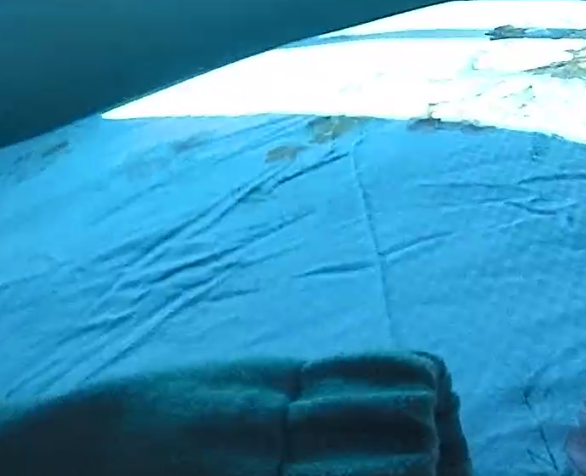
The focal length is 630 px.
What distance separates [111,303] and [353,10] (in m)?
1.37

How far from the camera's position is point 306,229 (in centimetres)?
42.4

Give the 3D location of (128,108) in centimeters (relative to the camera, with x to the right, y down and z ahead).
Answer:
(-29.7, -25.0, 114.5)

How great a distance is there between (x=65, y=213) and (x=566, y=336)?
0.53 meters

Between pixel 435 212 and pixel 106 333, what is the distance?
219 mm

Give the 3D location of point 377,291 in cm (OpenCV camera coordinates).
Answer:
(4.4, 2.7, 33.3)

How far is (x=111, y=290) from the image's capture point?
1.418 ft

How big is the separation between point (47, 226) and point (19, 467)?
49.0 centimetres

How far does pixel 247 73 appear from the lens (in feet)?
3.33

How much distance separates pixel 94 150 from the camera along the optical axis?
0.90 m

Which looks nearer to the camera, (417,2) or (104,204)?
(104,204)

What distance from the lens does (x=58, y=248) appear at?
54.5 cm

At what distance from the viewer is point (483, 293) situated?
301 millimetres

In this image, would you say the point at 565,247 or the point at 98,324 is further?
the point at 98,324

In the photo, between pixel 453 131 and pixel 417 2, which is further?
pixel 417 2

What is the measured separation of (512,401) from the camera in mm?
233

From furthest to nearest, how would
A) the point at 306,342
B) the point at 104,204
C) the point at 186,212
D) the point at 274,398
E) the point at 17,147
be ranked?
the point at 17,147 > the point at 104,204 > the point at 186,212 > the point at 306,342 > the point at 274,398

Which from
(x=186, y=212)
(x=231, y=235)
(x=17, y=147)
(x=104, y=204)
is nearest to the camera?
(x=231, y=235)

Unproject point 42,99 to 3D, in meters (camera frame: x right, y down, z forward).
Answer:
(-0.669, -0.406, 1.636)

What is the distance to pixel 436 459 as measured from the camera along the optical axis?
5.68 inches

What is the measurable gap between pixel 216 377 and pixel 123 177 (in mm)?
542

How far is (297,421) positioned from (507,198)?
0.27 metres

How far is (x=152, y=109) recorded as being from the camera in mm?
1034
